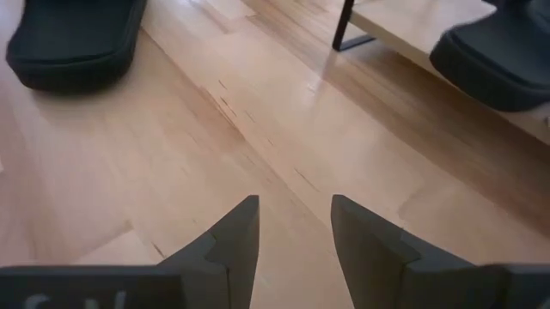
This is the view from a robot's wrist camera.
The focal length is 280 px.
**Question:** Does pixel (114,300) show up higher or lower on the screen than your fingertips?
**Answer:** lower

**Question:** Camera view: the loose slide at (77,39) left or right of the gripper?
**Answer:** left

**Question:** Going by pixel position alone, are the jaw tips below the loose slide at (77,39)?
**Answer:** yes

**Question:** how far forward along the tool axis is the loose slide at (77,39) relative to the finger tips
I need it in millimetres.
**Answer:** 133

